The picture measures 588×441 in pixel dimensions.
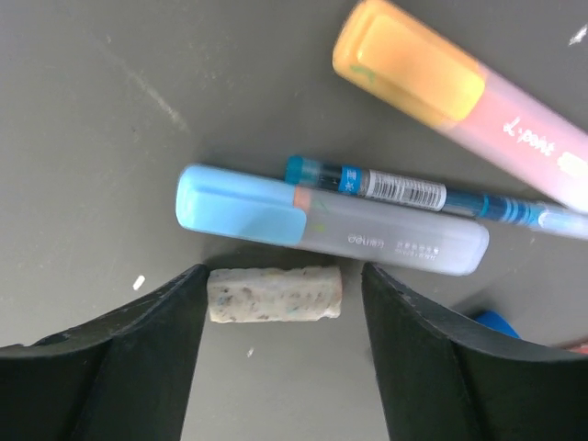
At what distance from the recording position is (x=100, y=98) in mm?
119

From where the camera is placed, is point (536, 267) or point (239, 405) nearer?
point (536, 267)

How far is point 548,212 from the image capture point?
0.449ft

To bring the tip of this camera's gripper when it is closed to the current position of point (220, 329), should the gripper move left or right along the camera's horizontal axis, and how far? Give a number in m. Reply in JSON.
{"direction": "left", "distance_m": 0.030}

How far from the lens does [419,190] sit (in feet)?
0.431

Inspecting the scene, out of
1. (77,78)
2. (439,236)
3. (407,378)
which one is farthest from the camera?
(439,236)

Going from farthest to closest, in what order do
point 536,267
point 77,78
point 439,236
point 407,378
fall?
point 536,267, point 439,236, point 77,78, point 407,378

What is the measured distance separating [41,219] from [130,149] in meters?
0.047

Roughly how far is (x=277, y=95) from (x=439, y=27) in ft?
0.187

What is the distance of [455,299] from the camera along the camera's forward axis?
0.165 metres

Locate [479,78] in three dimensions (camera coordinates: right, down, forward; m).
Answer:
(0.056, -0.044, 0.108)

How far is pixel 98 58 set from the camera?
4.49 inches

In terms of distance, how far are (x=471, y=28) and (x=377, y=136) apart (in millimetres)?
45

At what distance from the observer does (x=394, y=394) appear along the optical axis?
104mm

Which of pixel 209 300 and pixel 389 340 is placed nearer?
pixel 389 340

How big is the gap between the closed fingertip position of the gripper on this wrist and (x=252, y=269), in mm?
14

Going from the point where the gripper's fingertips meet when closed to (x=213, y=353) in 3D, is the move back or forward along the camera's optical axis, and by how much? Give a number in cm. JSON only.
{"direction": "forward", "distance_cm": 2.3}

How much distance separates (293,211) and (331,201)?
15mm

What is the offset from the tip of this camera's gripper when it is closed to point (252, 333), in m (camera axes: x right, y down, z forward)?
(-0.016, 0.031, 0.018)

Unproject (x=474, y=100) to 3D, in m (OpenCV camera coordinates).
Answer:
(0.056, -0.038, 0.110)

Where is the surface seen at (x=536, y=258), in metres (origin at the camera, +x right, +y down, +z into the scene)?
(0.107, 0.015, 0.157)

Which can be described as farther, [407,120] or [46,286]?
[46,286]

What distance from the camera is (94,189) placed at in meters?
0.133

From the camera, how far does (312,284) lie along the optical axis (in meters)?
0.150

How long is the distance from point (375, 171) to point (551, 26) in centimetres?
7.3

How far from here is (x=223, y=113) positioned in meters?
0.124

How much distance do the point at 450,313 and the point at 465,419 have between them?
3.3 cm
